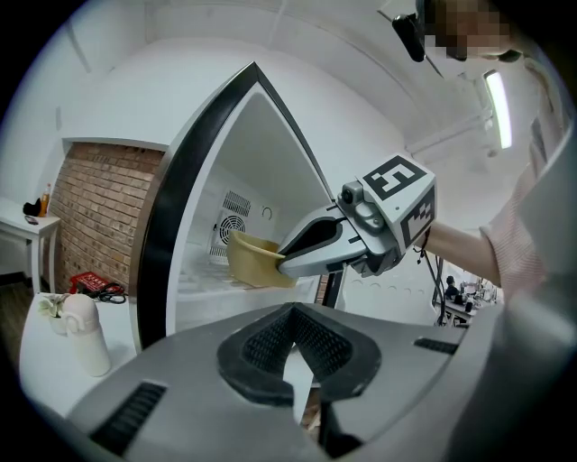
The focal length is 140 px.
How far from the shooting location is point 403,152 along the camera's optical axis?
1.354 m

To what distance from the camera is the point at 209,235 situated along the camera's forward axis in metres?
0.296

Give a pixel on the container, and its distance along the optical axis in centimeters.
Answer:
(249, 263), 15.2 centimeters

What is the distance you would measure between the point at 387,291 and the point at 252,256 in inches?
16.36

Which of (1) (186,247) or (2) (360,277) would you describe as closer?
(1) (186,247)

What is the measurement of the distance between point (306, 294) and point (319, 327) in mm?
338

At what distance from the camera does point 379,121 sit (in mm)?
1208

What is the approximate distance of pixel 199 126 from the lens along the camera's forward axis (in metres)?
0.076

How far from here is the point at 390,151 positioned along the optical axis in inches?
48.10

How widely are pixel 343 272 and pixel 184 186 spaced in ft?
1.297

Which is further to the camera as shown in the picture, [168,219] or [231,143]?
[231,143]

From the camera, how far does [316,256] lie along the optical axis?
142 millimetres

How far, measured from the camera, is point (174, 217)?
0.249 feet

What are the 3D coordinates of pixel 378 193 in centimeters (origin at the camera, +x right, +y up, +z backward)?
(8.7, 3.7, -11.7)

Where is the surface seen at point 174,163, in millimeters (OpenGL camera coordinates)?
(-77, 46, -70)

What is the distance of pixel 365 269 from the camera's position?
170 mm

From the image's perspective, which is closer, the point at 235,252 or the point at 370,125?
the point at 235,252

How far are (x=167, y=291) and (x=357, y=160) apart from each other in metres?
1.299
